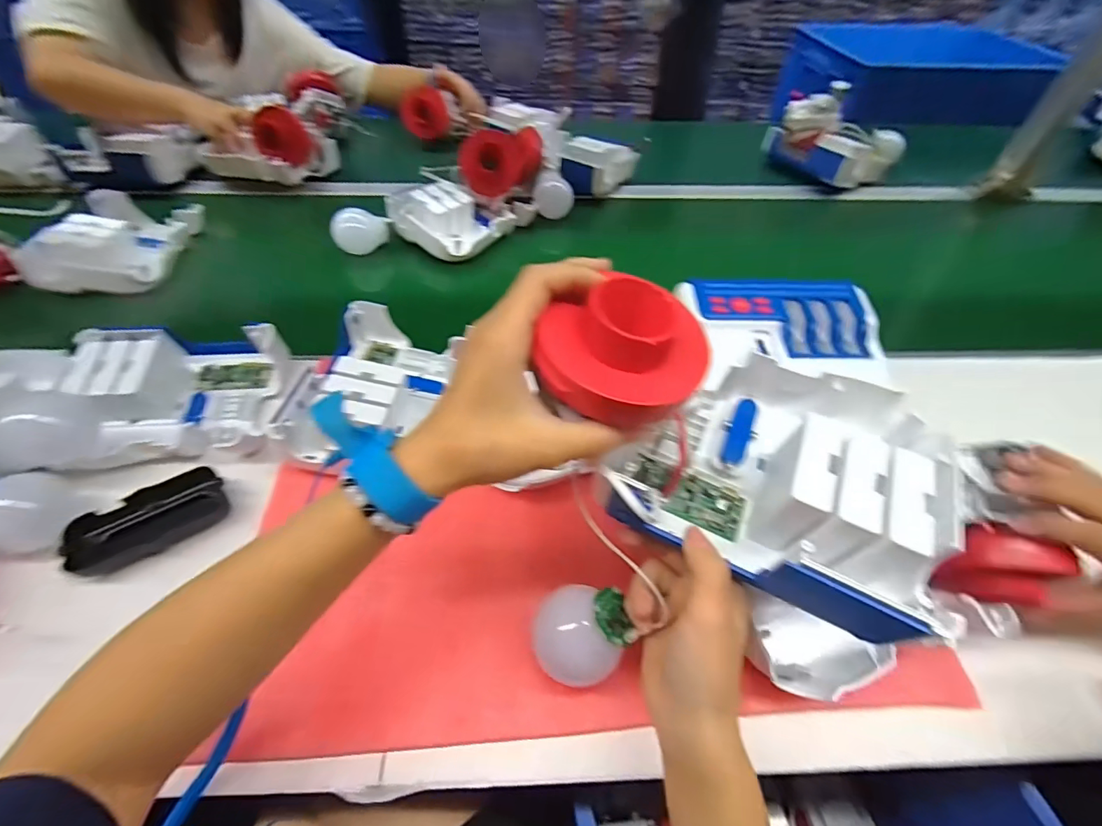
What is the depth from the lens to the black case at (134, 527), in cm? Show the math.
Edges: (62, 557), (225, 489)
Actual span parallel to the image plane ≈ 14.7 cm
Apparent span = √((225 − 62)² + (557 − 489)²) = 177 px
Focal length ≈ 470 px
Depth = focal length × actual span / apparent span = 470 × 14.7 / 177 = 39.0 cm
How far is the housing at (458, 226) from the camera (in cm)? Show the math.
Edges: (393, 193), (492, 244)
Actual span parallel to the image plane ≈ 16.3 cm
Apparent span = √((492 − 393)² + (244 − 193)²) = 111 px
Depth = focal length × actual span / apparent span = 470 × 16.3 / 111 = 69.0 cm
